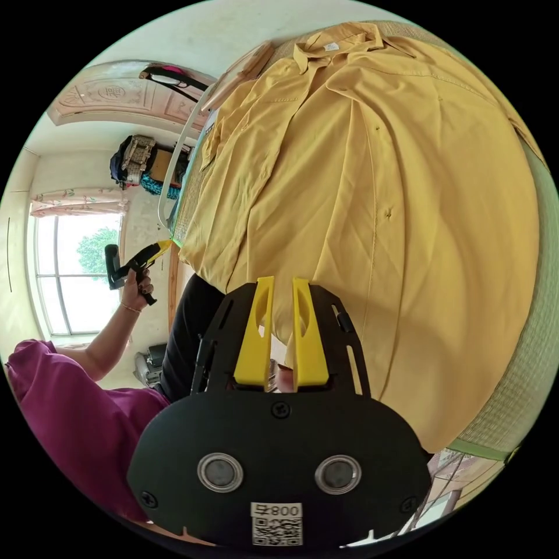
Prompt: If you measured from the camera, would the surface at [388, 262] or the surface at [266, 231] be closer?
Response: the surface at [388, 262]

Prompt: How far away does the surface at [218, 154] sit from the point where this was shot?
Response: 39.2cm

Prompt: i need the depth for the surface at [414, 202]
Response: 11.6cm

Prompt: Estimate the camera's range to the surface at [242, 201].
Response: 29.5cm

